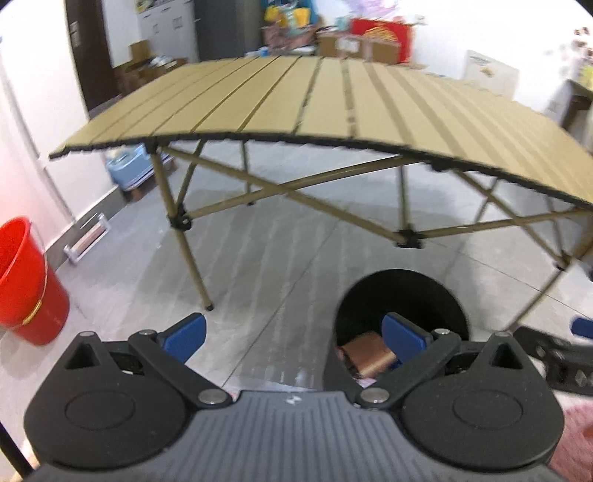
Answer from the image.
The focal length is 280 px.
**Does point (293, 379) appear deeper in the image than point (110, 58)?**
No

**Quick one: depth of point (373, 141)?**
Point (373, 141) sits about 26.0 centimeters away.

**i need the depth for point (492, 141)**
Maybe 29.3 centimeters.

